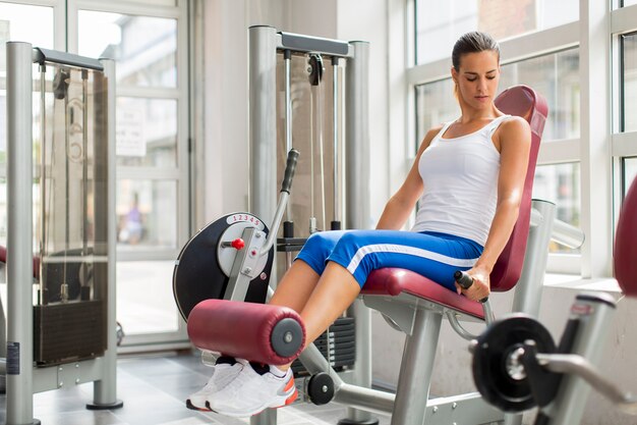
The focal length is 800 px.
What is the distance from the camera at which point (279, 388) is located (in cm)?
200

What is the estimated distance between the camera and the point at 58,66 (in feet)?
11.1

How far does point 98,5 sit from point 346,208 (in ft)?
8.27

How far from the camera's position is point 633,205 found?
148cm

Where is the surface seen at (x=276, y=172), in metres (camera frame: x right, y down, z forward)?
(-0.16, -0.15, 2.97)

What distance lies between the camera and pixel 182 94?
16.7ft

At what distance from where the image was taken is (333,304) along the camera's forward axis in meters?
2.04

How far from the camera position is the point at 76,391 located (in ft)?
12.6

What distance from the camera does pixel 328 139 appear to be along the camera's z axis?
3201mm

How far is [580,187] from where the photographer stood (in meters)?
3.25

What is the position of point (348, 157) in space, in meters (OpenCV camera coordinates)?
(0.12, -0.22, 3.21)

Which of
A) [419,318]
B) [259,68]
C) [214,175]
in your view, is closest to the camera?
[419,318]

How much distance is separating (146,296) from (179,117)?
1.16 m

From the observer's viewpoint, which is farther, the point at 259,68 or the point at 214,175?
the point at 214,175

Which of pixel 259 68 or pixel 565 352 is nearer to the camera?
pixel 565 352

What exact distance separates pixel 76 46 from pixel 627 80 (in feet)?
10.4

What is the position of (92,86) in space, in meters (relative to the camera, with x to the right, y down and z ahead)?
(-1.00, -0.56, 3.54)

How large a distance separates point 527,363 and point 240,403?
820mm

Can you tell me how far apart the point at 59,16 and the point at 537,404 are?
4164mm

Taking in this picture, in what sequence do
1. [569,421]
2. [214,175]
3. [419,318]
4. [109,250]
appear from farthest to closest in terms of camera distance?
[214,175]
[109,250]
[419,318]
[569,421]

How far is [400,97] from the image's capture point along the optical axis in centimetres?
429

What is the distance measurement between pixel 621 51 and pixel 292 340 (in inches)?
79.3

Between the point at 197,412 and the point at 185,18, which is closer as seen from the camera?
the point at 197,412
